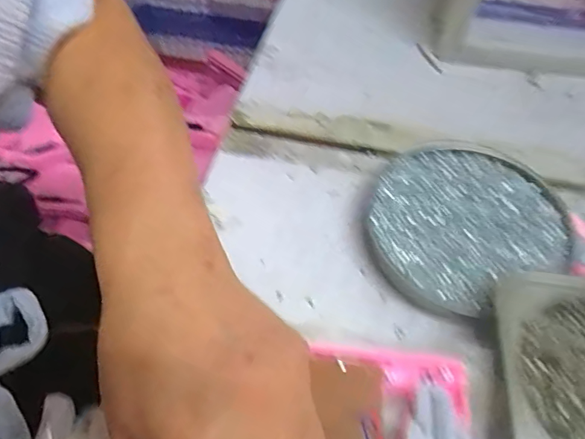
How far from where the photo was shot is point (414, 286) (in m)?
0.295

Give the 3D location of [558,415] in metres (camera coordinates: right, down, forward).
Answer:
(0.132, 0.098, 0.227)

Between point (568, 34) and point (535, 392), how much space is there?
0.352 metres

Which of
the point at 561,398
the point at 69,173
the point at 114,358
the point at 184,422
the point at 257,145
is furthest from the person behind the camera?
the point at 69,173

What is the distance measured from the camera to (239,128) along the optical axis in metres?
0.384

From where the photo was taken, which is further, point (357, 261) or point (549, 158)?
point (549, 158)

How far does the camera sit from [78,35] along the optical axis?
0.264 metres

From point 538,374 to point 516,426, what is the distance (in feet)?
0.094

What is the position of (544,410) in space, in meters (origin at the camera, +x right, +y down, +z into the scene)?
(0.127, 0.096, 0.228)

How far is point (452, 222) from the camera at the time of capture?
319mm

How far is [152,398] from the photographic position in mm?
158

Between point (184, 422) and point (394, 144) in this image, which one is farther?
point (394, 144)

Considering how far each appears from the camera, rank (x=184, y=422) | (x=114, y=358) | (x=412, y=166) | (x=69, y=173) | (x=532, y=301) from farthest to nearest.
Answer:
1. (x=69, y=173)
2. (x=412, y=166)
3. (x=532, y=301)
4. (x=114, y=358)
5. (x=184, y=422)

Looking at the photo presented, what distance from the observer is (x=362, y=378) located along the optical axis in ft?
0.771

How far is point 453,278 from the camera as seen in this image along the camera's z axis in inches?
11.53

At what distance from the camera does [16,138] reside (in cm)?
81.6

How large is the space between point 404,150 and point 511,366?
0.590ft

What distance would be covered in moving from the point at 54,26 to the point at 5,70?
4.4cm

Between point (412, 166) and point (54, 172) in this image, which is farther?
point (54, 172)

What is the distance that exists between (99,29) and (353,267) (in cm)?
22.1

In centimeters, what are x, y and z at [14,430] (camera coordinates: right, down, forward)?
(-17.0, 12.9, 28.0)

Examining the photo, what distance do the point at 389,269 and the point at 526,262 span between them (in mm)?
89

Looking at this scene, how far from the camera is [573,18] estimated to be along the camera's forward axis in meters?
0.436
